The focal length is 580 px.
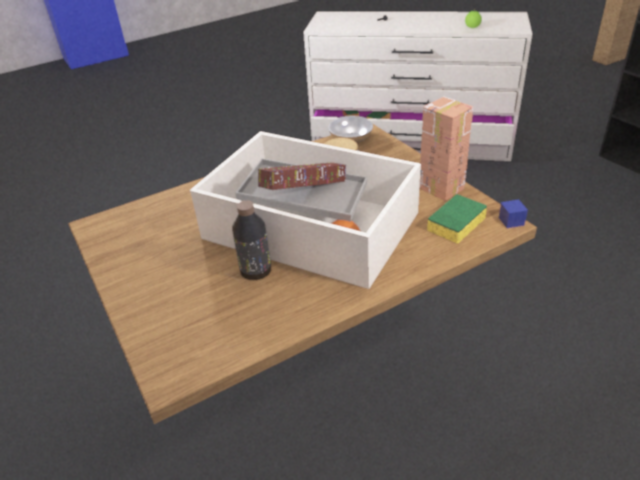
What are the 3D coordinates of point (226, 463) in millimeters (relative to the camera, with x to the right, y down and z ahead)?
(-237, 568, 1467)

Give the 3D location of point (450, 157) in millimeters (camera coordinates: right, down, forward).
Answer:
(270, -171, 1197)

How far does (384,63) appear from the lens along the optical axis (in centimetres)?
238.0

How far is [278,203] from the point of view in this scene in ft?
3.691

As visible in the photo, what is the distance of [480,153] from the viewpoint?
2.533 meters

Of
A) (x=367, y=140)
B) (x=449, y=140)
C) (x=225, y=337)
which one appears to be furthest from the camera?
(x=367, y=140)

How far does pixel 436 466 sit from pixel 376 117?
159.8 centimetres

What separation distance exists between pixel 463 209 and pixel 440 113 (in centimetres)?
19.9

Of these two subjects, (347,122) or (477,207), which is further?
(347,122)

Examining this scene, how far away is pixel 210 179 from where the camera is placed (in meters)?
1.170

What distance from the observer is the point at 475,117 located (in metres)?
2.613

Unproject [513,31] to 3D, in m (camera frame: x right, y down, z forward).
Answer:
(0.748, -0.806, 2.233)

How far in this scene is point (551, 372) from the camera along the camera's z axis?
1.632 m

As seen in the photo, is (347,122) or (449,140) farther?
(347,122)

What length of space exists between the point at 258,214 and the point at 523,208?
52.9 centimetres

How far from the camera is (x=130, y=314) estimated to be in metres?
1.038

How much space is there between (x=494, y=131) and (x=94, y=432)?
1.834m

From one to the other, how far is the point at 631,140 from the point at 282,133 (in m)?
1.614

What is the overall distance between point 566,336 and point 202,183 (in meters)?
1.204

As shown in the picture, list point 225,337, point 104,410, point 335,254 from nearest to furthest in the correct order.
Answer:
1. point 225,337
2. point 335,254
3. point 104,410

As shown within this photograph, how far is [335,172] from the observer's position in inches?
46.50

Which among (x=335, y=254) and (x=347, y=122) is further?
(x=347, y=122)

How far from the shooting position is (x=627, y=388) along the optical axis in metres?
1.575
